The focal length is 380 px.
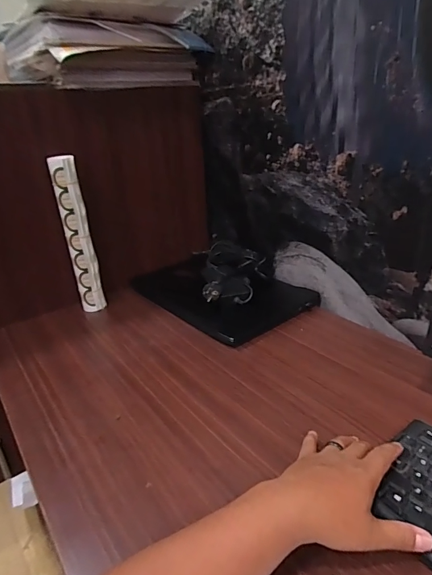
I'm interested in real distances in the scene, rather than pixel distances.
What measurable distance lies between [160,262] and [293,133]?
0.433m

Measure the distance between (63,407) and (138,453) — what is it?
155mm

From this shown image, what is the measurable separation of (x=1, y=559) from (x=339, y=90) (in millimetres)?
1479

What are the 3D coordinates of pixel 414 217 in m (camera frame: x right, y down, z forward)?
(0.320, -0.113, 0.621)

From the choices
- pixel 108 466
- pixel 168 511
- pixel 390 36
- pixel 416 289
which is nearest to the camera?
pixel 168 511

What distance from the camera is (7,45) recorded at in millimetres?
785

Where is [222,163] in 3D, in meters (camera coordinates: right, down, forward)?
(0.016, -0.316, 0.969)

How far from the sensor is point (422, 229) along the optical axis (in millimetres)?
614

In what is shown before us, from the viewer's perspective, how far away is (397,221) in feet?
2.121

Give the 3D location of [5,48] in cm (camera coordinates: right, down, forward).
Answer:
(-43.7, -49.6, 78.6)

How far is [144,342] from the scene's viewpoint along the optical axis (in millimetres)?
716

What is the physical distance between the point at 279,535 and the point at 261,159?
712mm

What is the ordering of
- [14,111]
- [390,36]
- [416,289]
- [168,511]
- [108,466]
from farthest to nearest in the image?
[14,111] > [416,289] > [390,36] > [108,466] > [168,511]

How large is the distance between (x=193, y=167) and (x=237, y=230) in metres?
0.199

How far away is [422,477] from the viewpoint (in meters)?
0.419

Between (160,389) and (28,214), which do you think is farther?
(28,214)

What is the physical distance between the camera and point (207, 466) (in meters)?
0.478

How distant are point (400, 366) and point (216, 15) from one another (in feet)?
2.594

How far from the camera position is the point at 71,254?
2.594 feet

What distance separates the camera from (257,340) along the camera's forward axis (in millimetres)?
712

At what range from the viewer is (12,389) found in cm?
59.4

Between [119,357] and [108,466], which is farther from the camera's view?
[119,357]

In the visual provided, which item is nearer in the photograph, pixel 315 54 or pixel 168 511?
pixel 168 511
